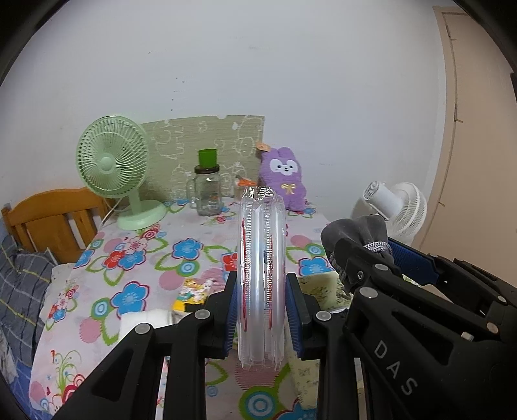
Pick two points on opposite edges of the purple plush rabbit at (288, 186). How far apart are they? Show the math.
True size: about 22.0 cm
Edges: (268, 151), (302, 211)
Size in pixels = sqrt((302 - 268)^2 + (211 - 151)^2) = 69 px
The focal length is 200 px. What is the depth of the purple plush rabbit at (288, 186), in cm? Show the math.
Depth = focal length * true size / size in pixels = 200 * 22.0 / 69 = 63.8 cm
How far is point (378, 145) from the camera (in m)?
0.705
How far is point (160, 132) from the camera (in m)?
0.535
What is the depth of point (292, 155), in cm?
63.2
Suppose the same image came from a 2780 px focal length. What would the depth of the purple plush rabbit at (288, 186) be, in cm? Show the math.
Depth = focal length * true size / size in pixels = 2780 * 22.0 / 69 = 886.4 cm
